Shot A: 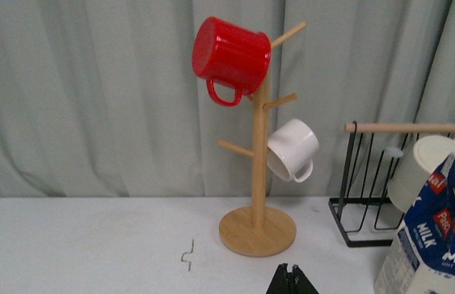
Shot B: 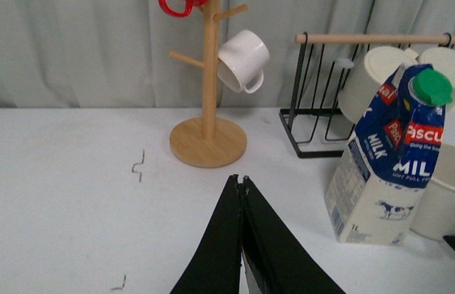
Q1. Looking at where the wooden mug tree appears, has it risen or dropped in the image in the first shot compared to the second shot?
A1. dropped

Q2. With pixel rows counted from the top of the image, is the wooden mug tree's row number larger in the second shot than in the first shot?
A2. no

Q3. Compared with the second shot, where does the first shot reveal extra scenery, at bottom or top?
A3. top

